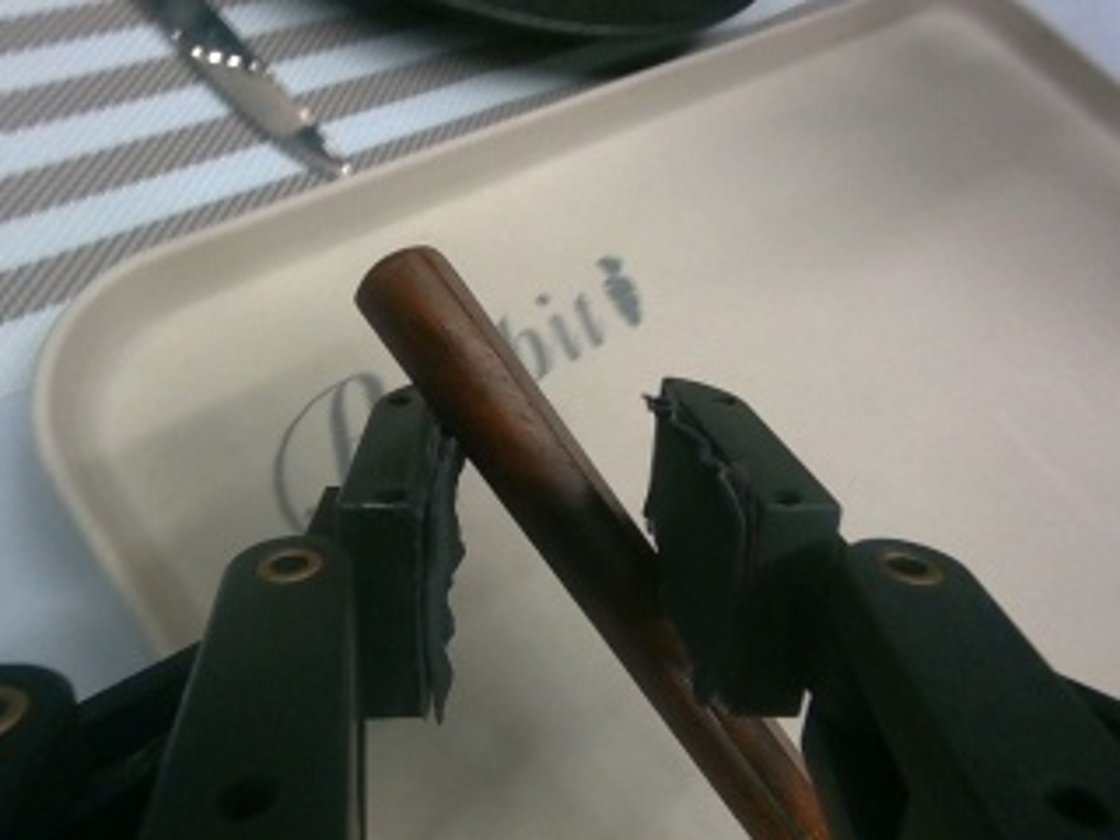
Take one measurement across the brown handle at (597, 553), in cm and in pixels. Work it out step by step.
Actual size ≈ 1.1 cm
Opposite edges: (561, 580), (635, 527)
Size in pixels = √((635 - 561)² + (580 - 527)²) = 91 px
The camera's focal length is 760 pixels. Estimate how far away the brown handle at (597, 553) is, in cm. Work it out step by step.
Distance from the camera = focal length · actual size / size in pixels = 760 · 1.1 / 91 = 9.2 cm
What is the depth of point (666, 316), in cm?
18.4
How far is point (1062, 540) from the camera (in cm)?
18.7
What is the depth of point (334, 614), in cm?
6.5
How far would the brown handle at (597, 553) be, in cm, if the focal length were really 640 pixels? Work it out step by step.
Distance from the camera = focal length · actual size / size in pixels = 640 · 1.1 / 91 = 7.7 cm
